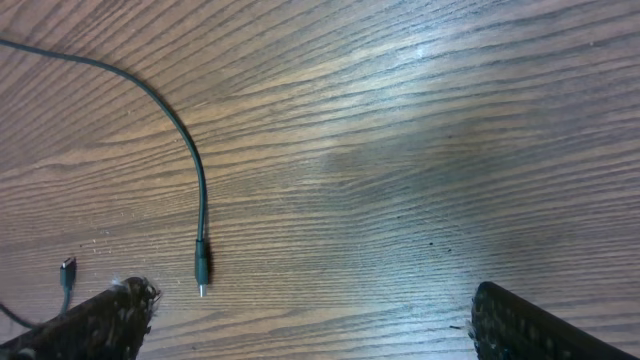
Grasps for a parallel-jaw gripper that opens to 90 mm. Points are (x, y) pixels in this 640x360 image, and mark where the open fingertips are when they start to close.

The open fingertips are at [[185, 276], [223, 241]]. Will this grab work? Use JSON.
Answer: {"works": false, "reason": "slips"}

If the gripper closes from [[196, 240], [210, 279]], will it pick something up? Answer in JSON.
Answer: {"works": false, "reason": "slips"}

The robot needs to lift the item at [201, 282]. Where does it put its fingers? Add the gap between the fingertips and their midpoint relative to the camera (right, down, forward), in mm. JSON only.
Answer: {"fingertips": [[187, 257], [220, 263]], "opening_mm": 32, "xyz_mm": [-91, 66, 261]}

